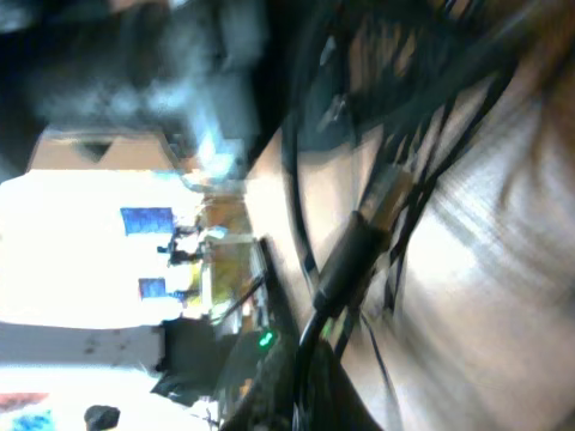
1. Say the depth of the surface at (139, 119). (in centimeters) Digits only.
15.8
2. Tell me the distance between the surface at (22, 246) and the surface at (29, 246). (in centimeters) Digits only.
3.9
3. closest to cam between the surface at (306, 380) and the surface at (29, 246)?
surface at (306, 380)
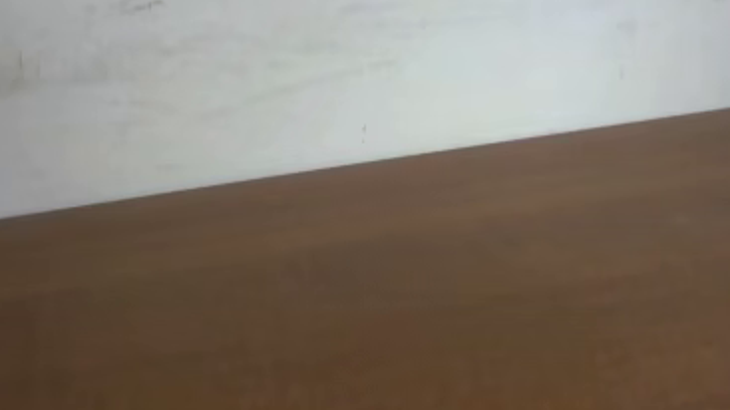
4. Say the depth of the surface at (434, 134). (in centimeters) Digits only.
64.8
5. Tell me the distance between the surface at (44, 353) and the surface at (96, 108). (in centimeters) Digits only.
24.9
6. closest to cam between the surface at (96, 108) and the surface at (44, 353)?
surface at (44, 353)
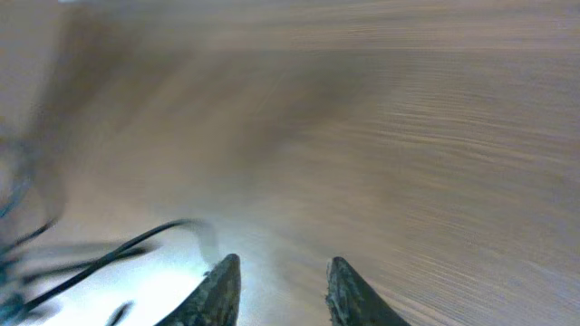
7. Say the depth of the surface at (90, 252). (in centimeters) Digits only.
51.4
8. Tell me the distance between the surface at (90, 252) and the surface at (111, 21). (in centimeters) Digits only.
49.7
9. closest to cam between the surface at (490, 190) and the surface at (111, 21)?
surface at (490, 190)
